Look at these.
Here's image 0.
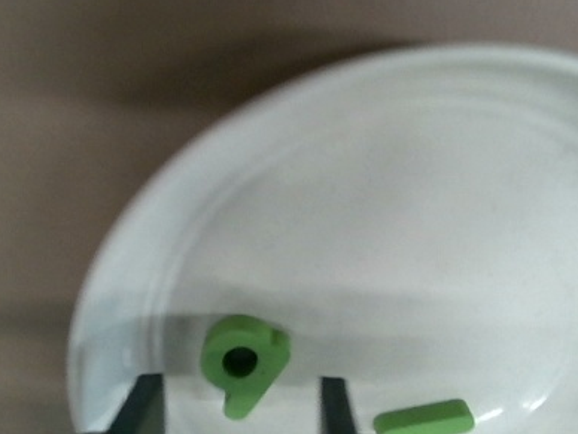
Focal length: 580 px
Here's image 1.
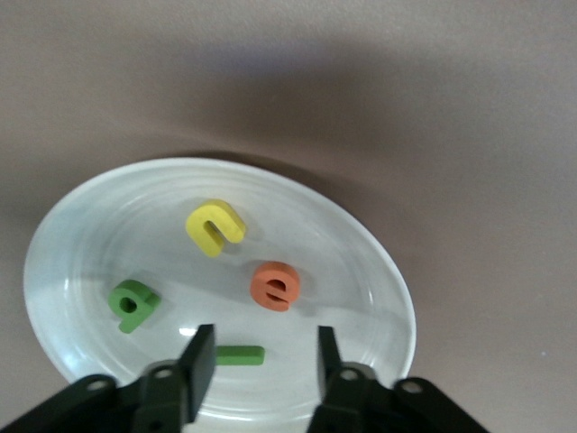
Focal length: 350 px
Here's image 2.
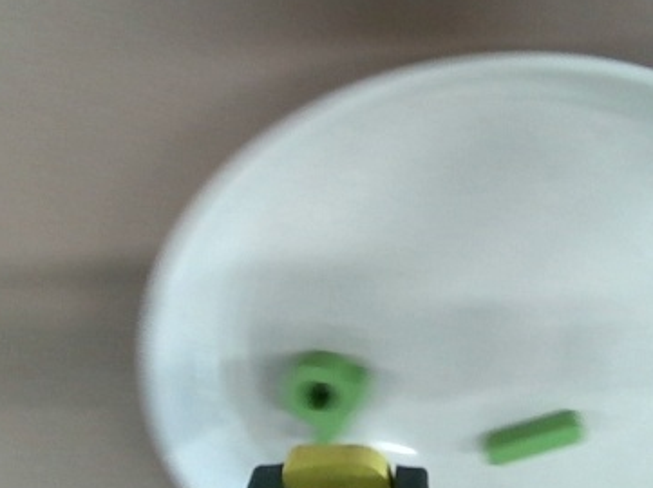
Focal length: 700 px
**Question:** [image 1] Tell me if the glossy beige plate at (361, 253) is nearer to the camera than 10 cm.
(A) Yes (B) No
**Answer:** B

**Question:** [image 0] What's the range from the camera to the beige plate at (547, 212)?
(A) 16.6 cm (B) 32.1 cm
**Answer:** A

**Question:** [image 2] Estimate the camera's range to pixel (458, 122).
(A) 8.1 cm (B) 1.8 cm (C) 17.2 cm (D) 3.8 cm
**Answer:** C

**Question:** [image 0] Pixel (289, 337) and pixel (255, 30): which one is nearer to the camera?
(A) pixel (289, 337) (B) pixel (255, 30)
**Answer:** B

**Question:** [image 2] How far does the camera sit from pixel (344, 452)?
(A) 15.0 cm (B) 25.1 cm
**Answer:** A

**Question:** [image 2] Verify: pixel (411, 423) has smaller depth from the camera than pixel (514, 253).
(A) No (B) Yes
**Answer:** A

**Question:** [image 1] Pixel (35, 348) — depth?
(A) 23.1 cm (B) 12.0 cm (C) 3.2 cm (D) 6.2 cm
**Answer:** A

